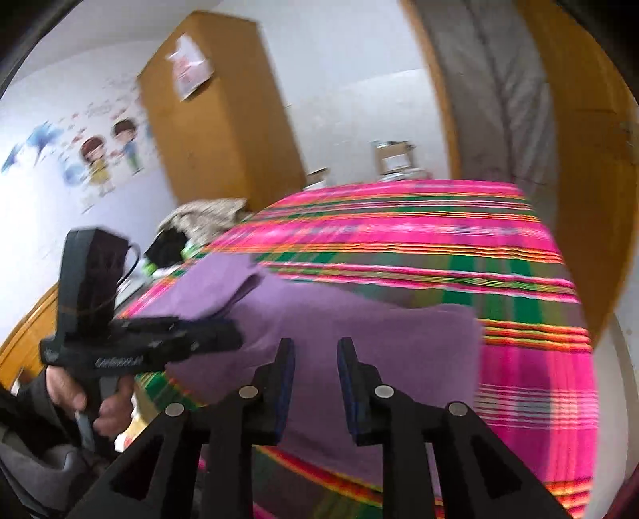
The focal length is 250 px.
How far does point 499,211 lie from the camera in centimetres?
34.7

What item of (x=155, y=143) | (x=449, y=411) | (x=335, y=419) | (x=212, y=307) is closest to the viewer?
(x=449, y=411)

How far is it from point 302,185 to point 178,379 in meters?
1.56

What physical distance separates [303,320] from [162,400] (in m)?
0.19

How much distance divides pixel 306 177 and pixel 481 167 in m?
1.22

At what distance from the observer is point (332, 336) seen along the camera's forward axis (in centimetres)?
19.8

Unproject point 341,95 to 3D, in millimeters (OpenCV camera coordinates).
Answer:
(151, -1117, 1164)

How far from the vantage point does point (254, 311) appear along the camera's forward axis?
0.28 m

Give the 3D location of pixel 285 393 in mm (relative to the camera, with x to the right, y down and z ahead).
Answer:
(-12, 42, 85)

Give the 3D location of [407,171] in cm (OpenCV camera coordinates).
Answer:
(46.9, -56.5, 112.1)

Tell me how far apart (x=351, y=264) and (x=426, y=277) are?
4.32 inches

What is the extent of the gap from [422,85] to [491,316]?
4.528 ft

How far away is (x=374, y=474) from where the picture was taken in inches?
4.37

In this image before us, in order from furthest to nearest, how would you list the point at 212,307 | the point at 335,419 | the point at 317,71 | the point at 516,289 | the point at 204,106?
the point at 317,71
the point at 204,106
the point at 212,307
the point at 516,289
the point at 335,419

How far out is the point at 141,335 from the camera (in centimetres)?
13.8

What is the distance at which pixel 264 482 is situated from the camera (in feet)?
0.40

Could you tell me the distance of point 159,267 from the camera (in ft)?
3.40

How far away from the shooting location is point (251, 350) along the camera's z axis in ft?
0.74

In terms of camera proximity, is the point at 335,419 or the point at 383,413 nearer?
the point at 383,413

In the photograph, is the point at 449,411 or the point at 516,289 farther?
the point at 516,289

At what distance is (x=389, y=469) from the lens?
0.152 feet

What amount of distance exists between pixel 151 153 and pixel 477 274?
2011 mm
